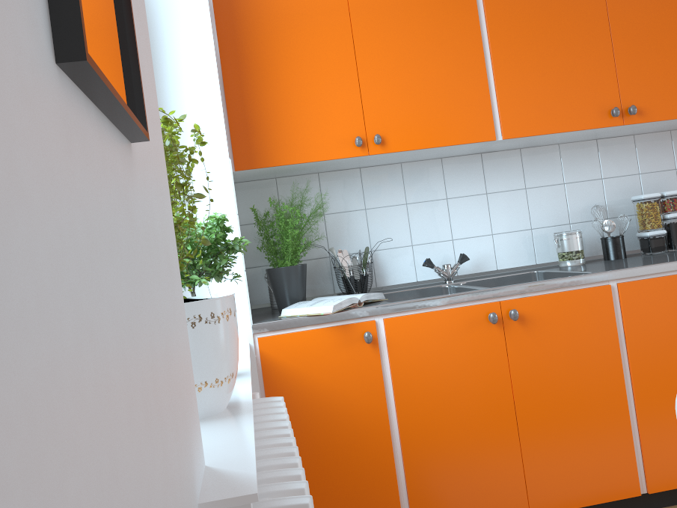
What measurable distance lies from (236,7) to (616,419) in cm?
204

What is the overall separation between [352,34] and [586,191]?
133cm

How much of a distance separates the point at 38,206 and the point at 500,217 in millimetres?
2848

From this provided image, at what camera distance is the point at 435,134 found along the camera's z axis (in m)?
2.59

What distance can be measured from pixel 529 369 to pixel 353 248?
942mm

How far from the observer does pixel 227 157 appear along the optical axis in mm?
2174

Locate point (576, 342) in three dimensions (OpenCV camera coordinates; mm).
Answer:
(830, 307, 2334)

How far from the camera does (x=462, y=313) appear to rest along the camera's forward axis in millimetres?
2278

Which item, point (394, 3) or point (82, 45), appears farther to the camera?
point (394, 3)

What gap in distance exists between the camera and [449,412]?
2266mm

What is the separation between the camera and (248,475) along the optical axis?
83cm

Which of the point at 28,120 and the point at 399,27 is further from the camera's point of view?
the point at 399,27

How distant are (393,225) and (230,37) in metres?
1.05

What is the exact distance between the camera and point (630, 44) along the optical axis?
2715 mm

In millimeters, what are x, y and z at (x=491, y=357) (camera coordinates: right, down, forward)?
(523, 353, 2290)

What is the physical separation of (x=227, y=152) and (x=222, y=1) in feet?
2.31

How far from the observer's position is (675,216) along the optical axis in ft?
9.49

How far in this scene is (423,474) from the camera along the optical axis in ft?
7.39

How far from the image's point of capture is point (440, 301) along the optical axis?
89.2 inches

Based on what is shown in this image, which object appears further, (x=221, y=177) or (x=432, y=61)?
(x=432, y=61)

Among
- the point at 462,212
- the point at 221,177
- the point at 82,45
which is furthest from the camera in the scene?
the point at 462,212

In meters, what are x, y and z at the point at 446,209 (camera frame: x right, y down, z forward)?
(0.48, -0.20, 2.97)

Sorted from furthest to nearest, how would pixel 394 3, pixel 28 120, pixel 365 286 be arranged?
pixel 365 286 → pixel 394 3 → pixel 28 120
